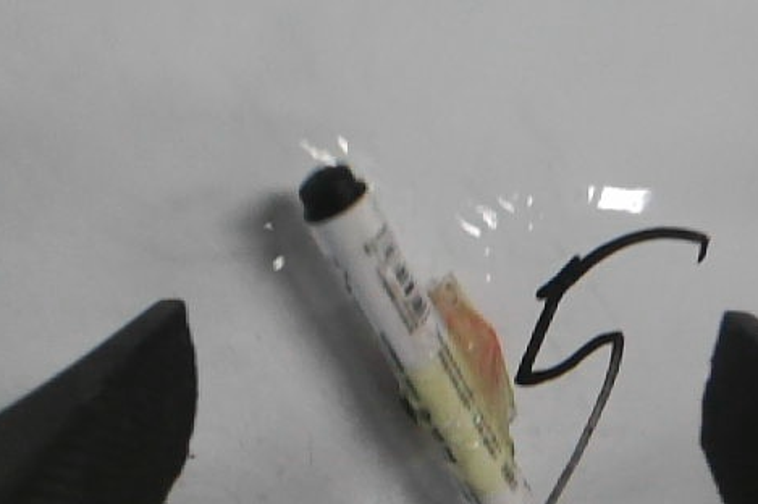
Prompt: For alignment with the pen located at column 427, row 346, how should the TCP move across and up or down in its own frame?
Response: Left: 0.2 inches / down: 1.7 inches.

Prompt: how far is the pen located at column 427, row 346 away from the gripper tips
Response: Approximately 3.1 inches.

